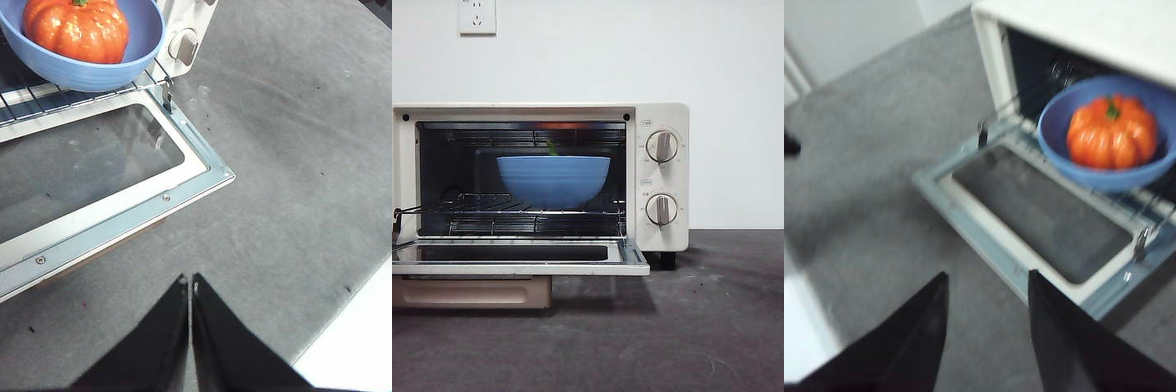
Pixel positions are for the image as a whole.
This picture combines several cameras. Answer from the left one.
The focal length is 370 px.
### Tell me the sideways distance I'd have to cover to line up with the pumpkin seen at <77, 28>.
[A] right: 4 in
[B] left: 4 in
B

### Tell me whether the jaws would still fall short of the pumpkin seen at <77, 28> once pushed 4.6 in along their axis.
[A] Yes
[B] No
A

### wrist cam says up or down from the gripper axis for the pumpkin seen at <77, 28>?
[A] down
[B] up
B

